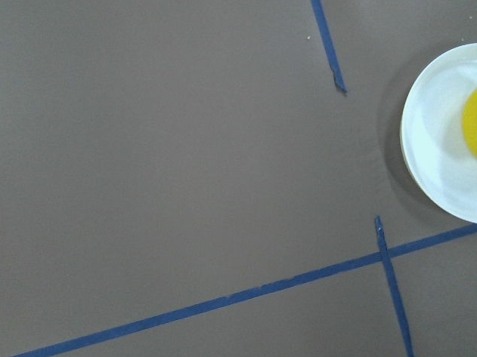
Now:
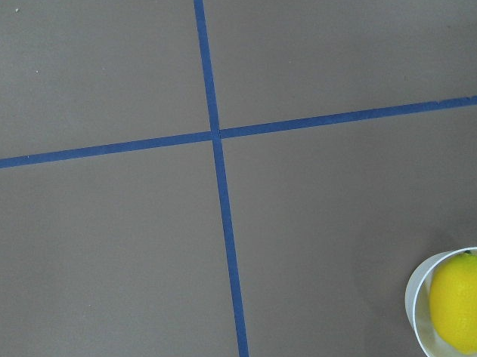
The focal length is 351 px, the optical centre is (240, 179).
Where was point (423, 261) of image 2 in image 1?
out of view
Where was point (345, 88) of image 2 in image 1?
[128, 296]
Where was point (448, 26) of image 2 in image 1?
[228, 217]
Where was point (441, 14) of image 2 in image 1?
[219, 205]
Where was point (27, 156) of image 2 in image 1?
out of view
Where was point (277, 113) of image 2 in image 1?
[59, 332]
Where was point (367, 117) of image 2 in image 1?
[155, 323]
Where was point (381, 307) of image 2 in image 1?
out of view
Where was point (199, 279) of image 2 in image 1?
out of view
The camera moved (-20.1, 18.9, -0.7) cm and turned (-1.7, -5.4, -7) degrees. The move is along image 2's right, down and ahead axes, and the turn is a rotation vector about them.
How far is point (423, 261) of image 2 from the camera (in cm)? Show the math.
Same point in image 1: out of view, so can't triangulate
Depth ≈ 36.0 cm
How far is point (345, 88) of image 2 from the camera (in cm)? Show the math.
Same point in image 1: (128, 296)
Lens distortion: small
Corrected for the turn = (128, 296) rotated by (1.7, 5.4, 7) degrees = (152, 270)
Parallax in x = 152 - 345 = -193 px
Pixels from centre = 152 - 240 = -88 px
Depth = (focal length × move right - pixels from centre × move ahead) / parallax = (351 × (-20.1) - (-88) × (-0.7)) / (-193) = (-7055.1 - 61.6) / (-193) = -7116.7 / (-193) = 36.9 cm
